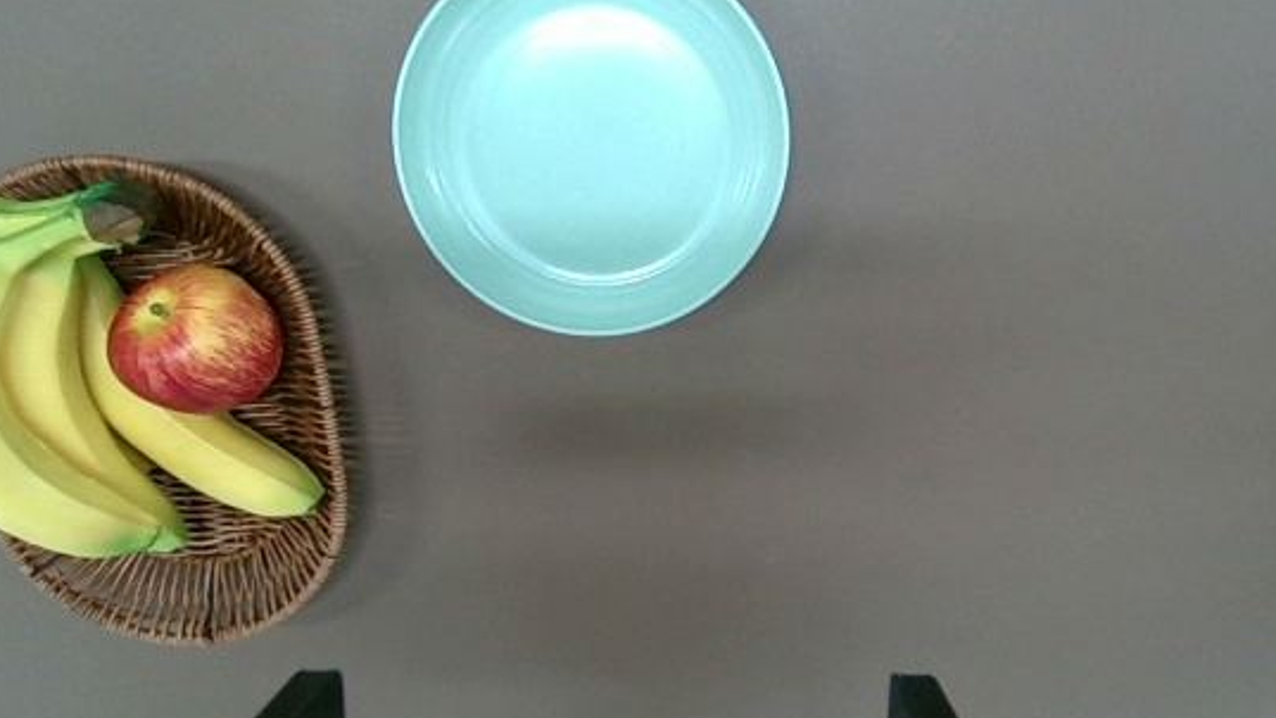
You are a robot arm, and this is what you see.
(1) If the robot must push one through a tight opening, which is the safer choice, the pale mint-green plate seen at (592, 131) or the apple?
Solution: The apple.
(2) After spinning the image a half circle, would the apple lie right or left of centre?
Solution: Right.
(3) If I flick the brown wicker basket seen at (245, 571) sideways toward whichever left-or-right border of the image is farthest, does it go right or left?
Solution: Right.
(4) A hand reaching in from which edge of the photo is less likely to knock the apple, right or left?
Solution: Right.
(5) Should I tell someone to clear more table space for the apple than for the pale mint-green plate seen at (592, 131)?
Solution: No.
